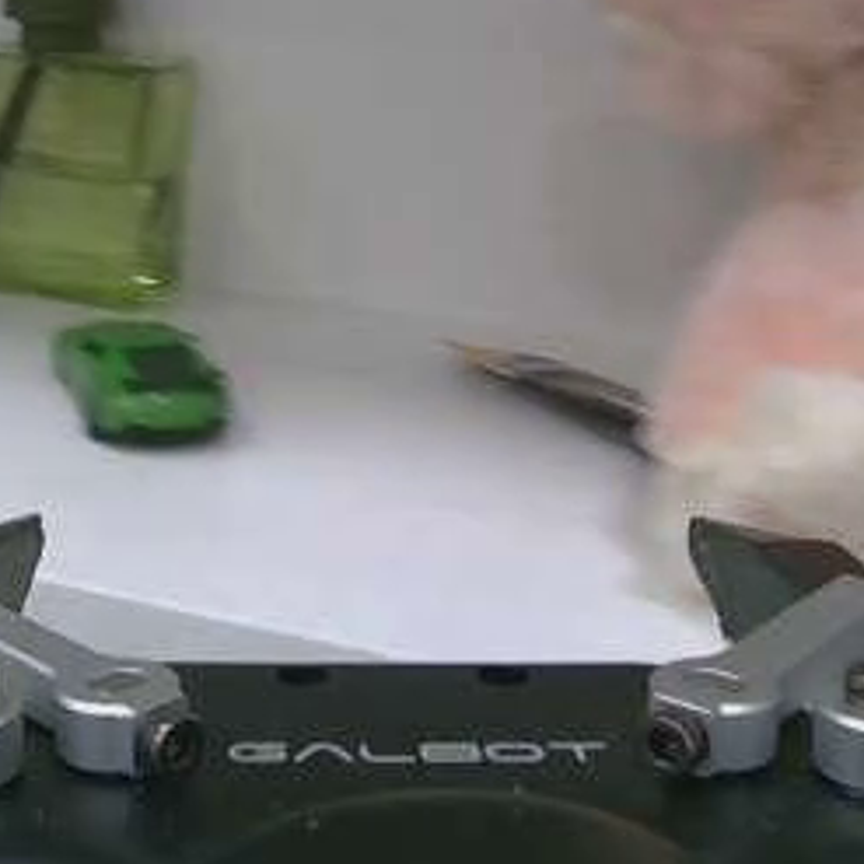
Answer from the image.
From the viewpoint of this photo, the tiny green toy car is 14.3 in away.
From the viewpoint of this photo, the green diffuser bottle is 19.5 in away.
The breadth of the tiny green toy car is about 1.8 in.
